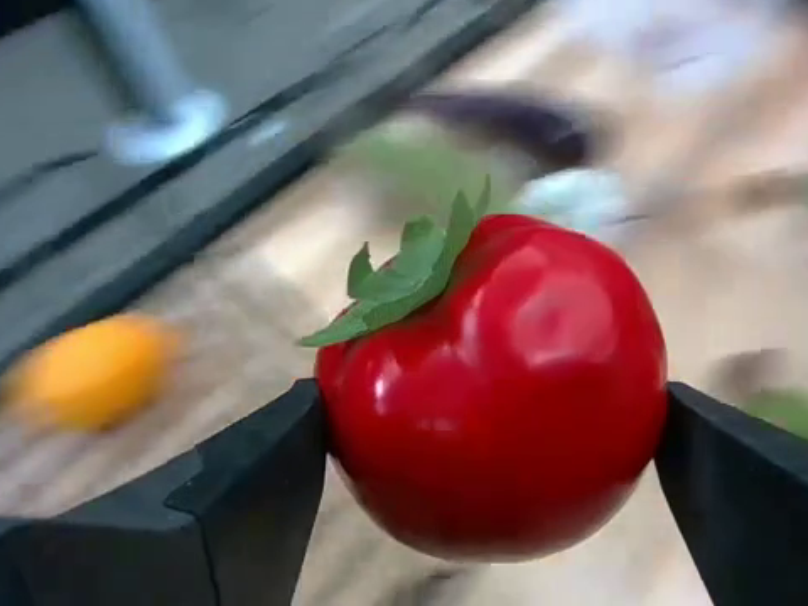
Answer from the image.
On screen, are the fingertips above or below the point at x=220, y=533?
Above.
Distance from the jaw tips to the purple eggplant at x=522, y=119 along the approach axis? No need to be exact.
Approx. 34 cm.
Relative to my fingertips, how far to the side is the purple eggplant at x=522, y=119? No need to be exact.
Right 5 cm.
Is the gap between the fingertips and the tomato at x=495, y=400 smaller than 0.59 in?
No.
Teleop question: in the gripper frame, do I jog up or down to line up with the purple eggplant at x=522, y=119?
Up.
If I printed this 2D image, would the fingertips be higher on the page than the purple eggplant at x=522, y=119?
No.
